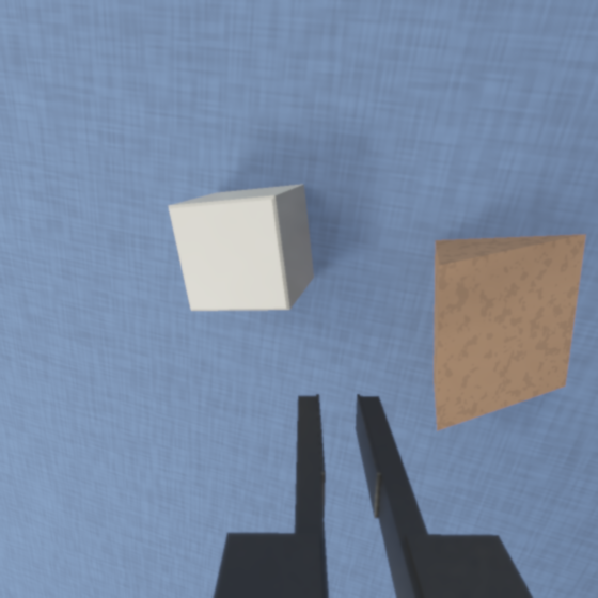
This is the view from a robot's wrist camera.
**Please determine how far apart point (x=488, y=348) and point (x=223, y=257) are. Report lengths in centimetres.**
9.7 centimetres

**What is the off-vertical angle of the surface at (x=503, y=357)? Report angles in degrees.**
55 degrees

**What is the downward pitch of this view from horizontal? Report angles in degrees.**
64 degrees

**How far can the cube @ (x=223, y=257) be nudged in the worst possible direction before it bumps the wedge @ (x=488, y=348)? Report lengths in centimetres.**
4.8 centimetres

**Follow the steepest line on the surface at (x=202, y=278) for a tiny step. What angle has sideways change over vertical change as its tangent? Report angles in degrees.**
90 degrees

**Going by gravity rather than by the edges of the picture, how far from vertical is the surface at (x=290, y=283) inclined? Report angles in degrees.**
1 degree

